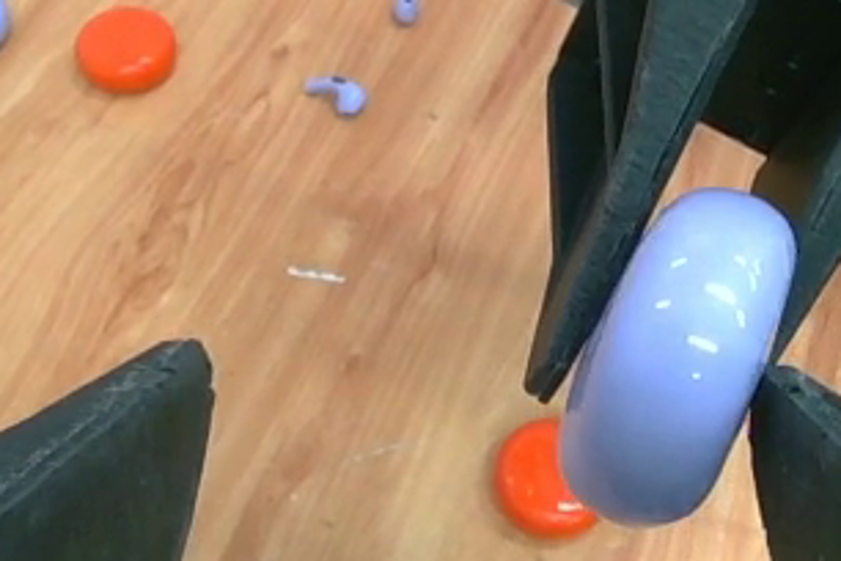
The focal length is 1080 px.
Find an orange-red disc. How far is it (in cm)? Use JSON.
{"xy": [534, 499], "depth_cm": 42.4}
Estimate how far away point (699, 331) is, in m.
0.135
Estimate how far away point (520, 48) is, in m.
0.576
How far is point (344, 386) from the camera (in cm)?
46.3
